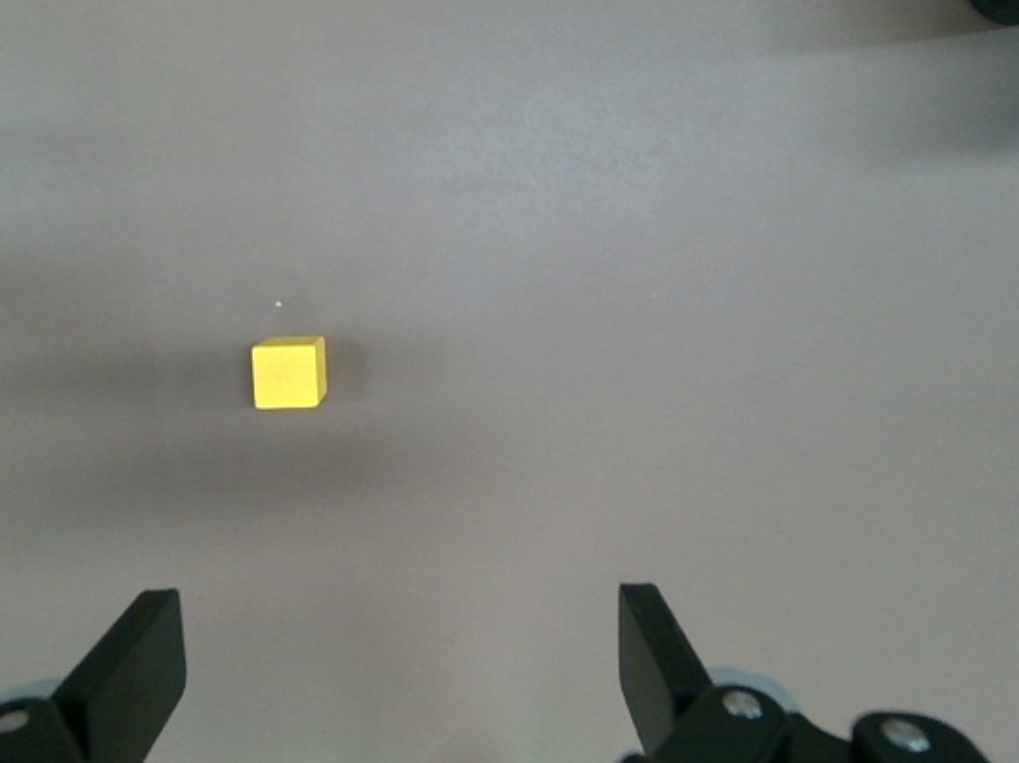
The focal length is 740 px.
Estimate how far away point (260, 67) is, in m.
0.586
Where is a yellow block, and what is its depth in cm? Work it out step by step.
Pixel: (287, 375)
Edges: (287, 336), (291, 409)
Span in the image = sqrt((291 - 287)^2 + (409 - 336)^2) = 73 px
True span ≈ 5.7 cm
Distance from the camera = focal length * true span / span in the image = 740 * 5.7 / 73 = 57.8 cm
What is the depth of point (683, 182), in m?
0.600
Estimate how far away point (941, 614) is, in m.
0.656
